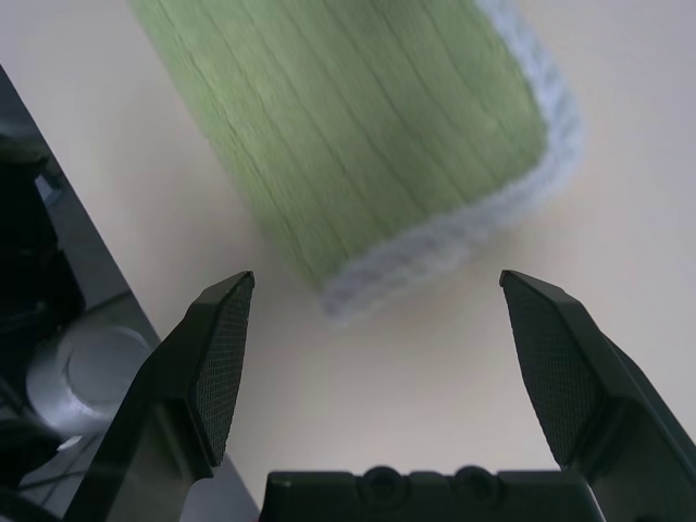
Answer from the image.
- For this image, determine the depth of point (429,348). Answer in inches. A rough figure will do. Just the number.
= 7
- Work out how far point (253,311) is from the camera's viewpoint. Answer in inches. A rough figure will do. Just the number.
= 7
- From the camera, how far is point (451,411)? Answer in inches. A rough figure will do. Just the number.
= 7
